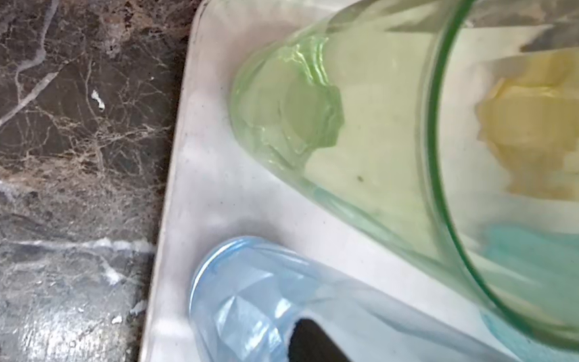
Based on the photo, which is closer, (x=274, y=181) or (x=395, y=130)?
(x=395, y=130)

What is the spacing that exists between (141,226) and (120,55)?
79 mm

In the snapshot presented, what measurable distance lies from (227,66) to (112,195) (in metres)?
0.081

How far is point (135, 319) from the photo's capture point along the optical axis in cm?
22.6

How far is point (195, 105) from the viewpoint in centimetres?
21.8

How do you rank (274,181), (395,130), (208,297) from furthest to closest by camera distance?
(274,181), (208,297), (395,130)

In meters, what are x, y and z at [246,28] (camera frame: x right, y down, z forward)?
(-0.020, -0.070, 0.224)

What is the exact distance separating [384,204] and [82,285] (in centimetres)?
15.6

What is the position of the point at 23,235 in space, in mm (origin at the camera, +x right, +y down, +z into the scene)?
(-121, 27, 195)

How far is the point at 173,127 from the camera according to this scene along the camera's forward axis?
219 mm

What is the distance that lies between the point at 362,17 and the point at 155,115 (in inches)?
4.75

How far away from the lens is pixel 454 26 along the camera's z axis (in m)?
0.098

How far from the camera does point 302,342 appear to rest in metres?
0.101

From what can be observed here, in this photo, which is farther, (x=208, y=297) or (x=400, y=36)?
(x=208, y=297)

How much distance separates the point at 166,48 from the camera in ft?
0.692

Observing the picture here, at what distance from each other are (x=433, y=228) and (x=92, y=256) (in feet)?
0.528

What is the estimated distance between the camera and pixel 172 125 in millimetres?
219

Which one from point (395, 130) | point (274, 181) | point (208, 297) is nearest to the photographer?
point (395, 130)

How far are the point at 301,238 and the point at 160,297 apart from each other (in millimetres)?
76

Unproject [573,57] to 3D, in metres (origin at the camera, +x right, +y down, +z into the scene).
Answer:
(0.076, -0.035, 0.157)

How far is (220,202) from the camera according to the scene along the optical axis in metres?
0.232

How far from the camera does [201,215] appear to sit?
229 millimetres

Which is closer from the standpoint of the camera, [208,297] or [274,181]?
[208,297]
